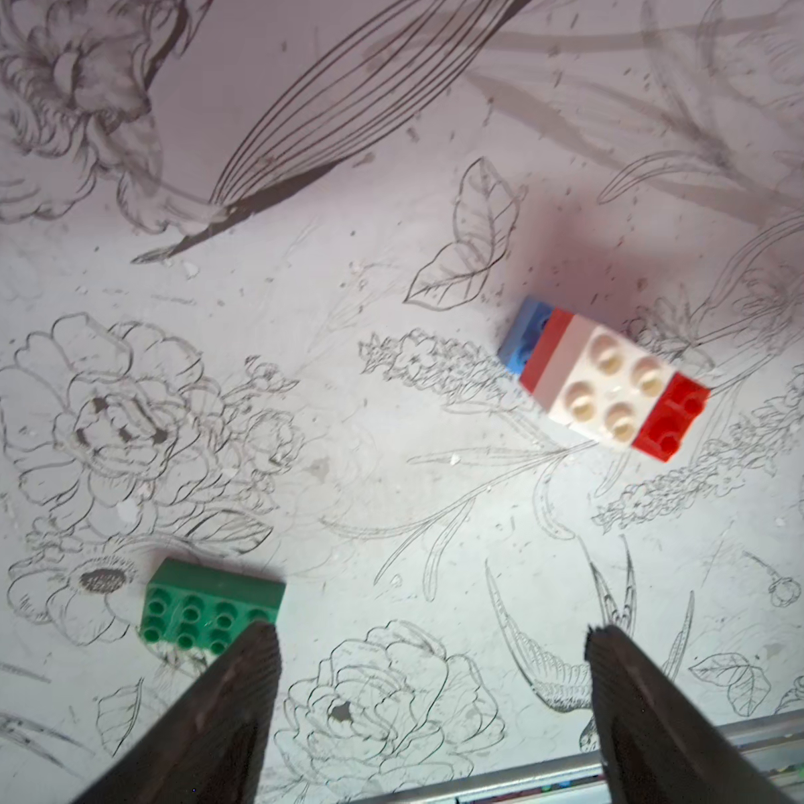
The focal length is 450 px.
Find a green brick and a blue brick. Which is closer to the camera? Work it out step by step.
Green brick: at (202, 604), depth ≈ 22.4 cm
Blue brick: at (532, 316), depth ≈ 19.7 cm
Comparison: 19.7 < 22.4
Answer: blue brick
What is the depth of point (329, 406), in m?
0.221
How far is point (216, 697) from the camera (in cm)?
7.2
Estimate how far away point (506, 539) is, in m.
0.251
